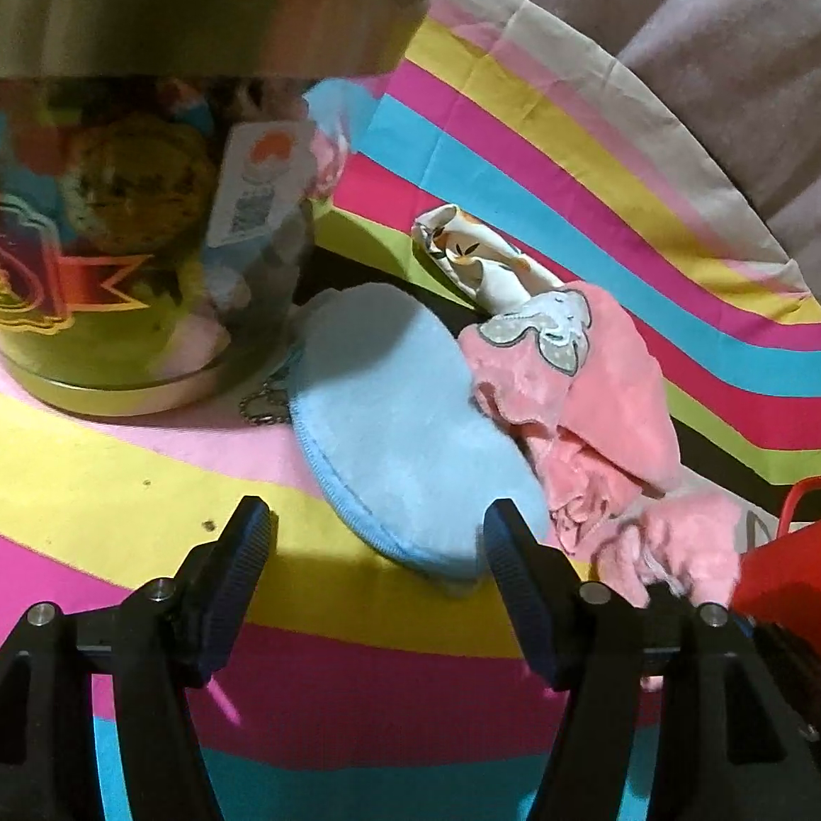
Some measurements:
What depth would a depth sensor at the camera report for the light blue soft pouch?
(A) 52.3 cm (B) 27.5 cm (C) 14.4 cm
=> C
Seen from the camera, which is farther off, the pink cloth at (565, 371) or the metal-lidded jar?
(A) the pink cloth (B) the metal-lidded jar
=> A
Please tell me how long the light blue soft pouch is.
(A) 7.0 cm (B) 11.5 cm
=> B
